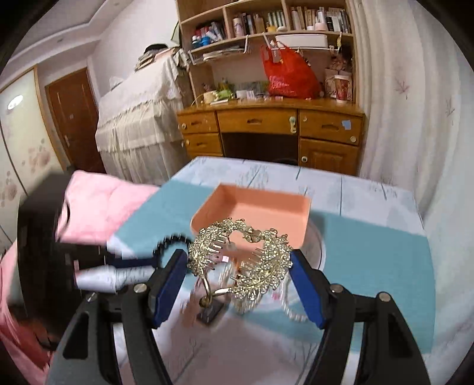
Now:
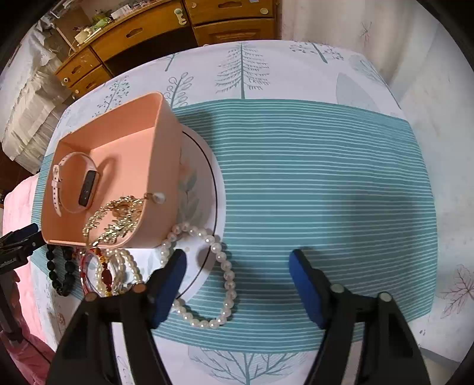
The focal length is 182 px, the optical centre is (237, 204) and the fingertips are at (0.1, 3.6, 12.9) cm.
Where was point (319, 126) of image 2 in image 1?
[375, 238]
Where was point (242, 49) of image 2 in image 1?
[342, 181]
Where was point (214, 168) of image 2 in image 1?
[322, 247]
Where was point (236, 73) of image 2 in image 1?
[337, 197]
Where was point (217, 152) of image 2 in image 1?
[324, 239]
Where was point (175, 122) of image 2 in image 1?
[308, 216]
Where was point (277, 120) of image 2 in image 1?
[355, 230]
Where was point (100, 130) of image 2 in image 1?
[254, 196]
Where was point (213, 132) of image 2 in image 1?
[324, 228]
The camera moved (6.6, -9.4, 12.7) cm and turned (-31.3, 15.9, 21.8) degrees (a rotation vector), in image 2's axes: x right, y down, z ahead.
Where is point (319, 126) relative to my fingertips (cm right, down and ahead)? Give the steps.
In image 1: (375, 238)
Lens distortion: too large to triangulate
Depth ≈ 14.7 cm
Right of the camera ≈ 7.6 cm
Down from the camera ≈ -7.3 cm
Offset = (right, down, depth) − fingertips = (7.6, -7.3, 14.7) − (0.1, 3.6, 12.9) = (7.5, -10.9, 1.8) cm
Would closing now pinch that exact spot? no
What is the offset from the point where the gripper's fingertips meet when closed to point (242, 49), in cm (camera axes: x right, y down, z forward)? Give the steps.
In image 1: (342, 181)
Lens distortion: too large to triangulate
Depth ≈ 19.0 cm
Right of the camera ≈ 0.6 cm
Down from the camera ≈ -22.1 cm
Offset = (right, down, depth) − fingertips = (0.6, -22.1, 19.0) − (0.1, 3.6, 12.9) = (0.5, -25.7, 6.1) cm
Would closing now pinch that exact spot? no
